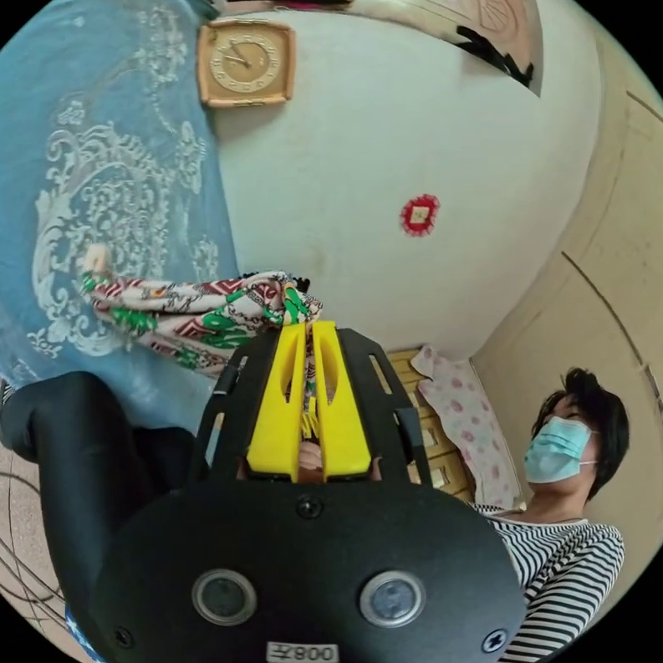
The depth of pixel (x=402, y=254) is 142 cm.
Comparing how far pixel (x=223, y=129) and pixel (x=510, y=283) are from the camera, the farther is pixel (x=510, y=283).
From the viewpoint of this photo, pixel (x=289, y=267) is 133 cm away.
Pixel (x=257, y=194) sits 96 cm from the camera.
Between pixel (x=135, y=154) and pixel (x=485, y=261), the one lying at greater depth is pixel (x=485, y=261).
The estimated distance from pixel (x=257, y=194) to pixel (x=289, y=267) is 47 cm.
